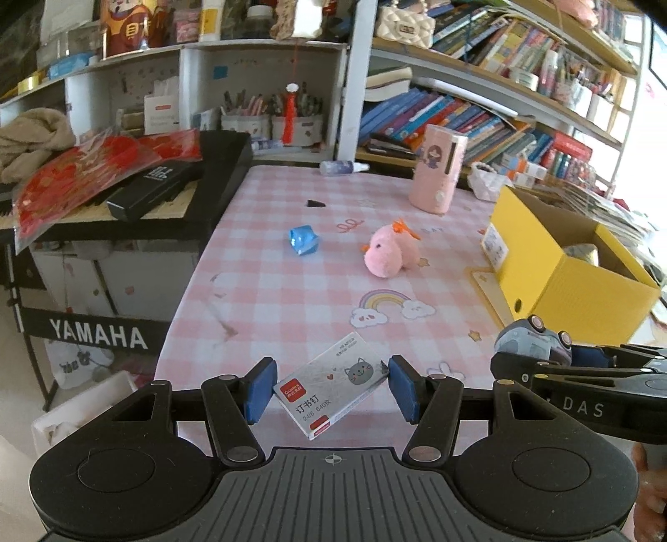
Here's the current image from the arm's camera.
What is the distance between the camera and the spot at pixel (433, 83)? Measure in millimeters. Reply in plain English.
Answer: Along the camera's viewing axis, the spot at pixel (433, 83) is 603 millimeters out.
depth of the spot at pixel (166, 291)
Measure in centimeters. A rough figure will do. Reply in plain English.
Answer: Relative to the camera, the spot at pixel (166, 291) sits at a depth of 98 centimeters.
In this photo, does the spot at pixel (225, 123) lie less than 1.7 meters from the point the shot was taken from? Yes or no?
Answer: Yes.
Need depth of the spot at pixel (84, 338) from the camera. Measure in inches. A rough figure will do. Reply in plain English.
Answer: The camera sees the spot at pixel (84, 338) at a depth of 28 inches.
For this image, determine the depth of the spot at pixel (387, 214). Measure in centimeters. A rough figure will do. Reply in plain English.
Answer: In this image, the depth of the spot at pixel (387, 214) is roughly 54 centimeters.
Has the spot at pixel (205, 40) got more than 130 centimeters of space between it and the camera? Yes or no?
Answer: No.
